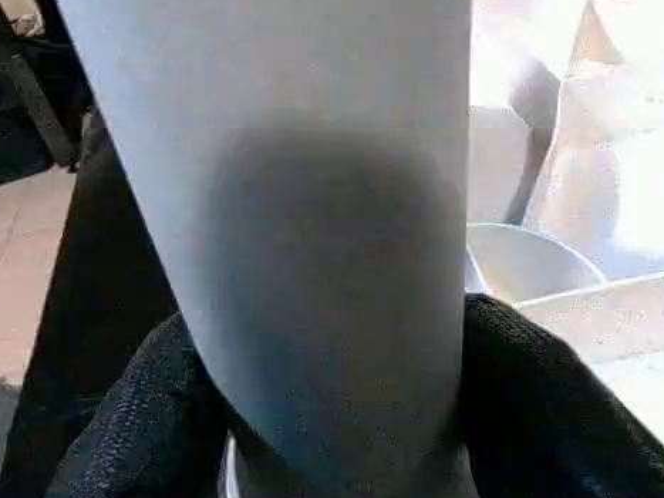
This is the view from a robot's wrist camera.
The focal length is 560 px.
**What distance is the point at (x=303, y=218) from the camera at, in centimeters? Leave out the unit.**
6.0

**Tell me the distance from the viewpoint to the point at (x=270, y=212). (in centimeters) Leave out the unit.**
6.0

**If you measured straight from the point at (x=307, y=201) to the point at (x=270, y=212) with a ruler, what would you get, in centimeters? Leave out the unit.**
0.4

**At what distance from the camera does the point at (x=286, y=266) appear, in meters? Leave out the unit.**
0.063

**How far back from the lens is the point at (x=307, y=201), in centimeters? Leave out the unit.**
5.9

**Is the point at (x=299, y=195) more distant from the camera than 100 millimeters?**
No

